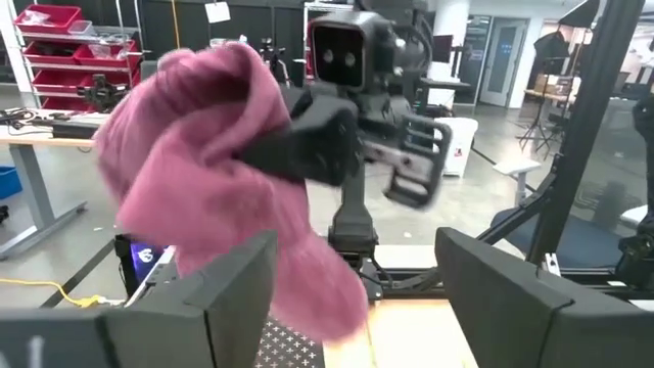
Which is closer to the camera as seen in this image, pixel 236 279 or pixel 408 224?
pixel 236 279

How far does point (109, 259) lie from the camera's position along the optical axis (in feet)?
6.727

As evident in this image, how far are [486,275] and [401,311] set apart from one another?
0.577 m

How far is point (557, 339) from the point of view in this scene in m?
0.058

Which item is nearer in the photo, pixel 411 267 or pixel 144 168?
pixel 144 168

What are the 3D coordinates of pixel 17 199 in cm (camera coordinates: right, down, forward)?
(-248.9, 10.3, 260.9)

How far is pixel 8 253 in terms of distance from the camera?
2.004m

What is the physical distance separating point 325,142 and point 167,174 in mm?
94

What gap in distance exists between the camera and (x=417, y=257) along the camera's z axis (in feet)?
2.470

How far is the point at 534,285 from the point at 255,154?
138 millimetres

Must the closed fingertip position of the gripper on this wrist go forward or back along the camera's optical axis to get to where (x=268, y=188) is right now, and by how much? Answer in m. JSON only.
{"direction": "forward", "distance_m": 0.060}

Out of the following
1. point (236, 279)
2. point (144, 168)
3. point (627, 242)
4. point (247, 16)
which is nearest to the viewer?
point (236, 279)

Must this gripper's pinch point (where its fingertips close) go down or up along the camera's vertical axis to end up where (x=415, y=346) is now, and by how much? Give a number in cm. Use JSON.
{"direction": "down", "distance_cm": 24.2}

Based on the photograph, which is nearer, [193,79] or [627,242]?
[193,79]

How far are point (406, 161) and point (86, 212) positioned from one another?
3.054 m

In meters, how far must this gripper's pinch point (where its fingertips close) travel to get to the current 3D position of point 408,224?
2.671

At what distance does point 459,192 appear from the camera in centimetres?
332.6

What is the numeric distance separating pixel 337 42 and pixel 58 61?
4779 mm

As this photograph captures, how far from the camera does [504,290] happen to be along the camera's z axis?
0.235ft

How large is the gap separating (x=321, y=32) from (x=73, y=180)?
3.687m

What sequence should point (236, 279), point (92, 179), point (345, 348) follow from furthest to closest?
point (92, 179), point (345, 348), point (236, 279)

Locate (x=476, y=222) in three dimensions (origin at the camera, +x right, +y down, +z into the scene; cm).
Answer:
(122.9, 29.6, 275.5)

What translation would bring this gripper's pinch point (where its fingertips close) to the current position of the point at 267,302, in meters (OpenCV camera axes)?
(-0.028, 0.014, -0.015)

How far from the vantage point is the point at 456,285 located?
9.2cm

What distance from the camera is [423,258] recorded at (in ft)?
2.459

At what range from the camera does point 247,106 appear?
0.525 ft

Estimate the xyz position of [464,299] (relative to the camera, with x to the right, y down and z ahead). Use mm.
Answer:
(36, 30, 88)
